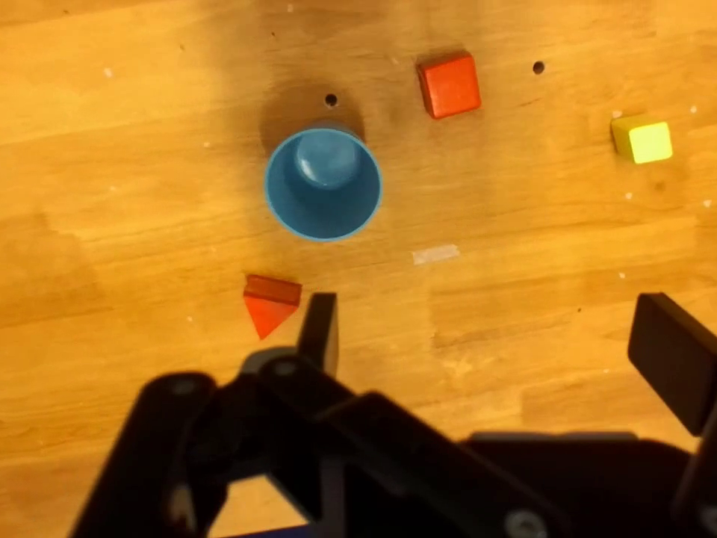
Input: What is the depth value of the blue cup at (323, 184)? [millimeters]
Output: Around 472 millimeters
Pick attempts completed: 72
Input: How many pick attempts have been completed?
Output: 72 pick attempts have been completed.
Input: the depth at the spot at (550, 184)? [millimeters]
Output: Around 481 millimeters
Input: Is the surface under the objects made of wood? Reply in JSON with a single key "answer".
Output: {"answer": "yes"}
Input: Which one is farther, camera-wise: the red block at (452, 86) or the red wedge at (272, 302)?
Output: The red wedge
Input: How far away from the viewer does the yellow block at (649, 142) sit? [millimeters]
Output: Around 431 millimeters
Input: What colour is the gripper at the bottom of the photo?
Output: The gripper is black.
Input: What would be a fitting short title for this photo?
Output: Tabletop seen past a gripper
